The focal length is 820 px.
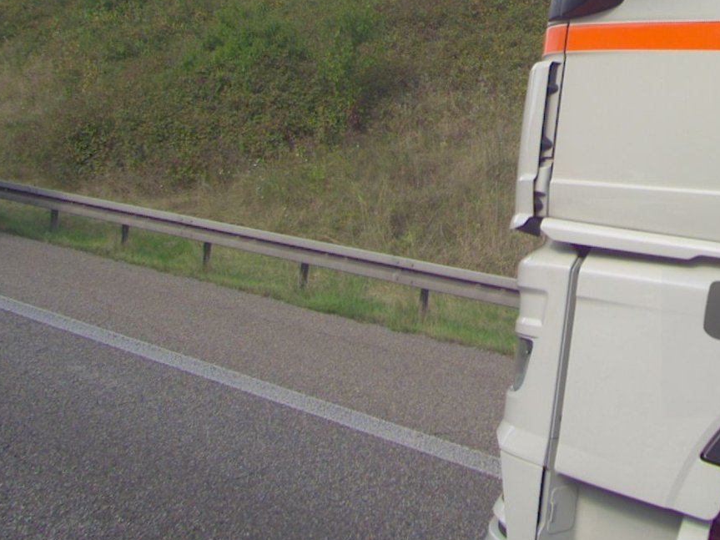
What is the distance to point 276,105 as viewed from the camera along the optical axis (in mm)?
20115

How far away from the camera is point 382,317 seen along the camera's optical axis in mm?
10026

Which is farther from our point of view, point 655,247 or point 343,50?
point 343,50

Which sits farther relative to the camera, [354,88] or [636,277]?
[354,88]

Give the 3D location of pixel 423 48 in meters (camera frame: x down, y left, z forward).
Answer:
(-5.86, -1.75, 22.47)

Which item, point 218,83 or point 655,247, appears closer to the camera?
point 655,247

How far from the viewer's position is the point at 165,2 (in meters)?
33.4

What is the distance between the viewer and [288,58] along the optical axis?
20997 millimetres

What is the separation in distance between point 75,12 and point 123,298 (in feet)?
97.2

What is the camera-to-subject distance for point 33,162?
2292 centimetres

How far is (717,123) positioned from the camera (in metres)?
2.15

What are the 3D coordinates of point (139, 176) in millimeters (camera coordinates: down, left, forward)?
(-2063, 4802, 19653)

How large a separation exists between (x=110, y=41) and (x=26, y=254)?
19640 mm

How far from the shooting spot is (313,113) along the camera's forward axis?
19793mm

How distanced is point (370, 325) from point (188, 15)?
24404mm

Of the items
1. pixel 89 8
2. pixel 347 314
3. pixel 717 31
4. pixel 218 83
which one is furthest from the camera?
pixel 89 8

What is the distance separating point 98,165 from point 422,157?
8.25m

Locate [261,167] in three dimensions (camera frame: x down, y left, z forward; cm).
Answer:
(-199, 190, 1704)

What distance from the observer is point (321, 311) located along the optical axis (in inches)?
402

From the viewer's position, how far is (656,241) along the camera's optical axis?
2263 mm

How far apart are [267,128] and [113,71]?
1097 centimetres

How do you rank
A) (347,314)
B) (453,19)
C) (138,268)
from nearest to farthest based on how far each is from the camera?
(347,314), (138,268), (453,19)

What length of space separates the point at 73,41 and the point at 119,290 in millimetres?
27540
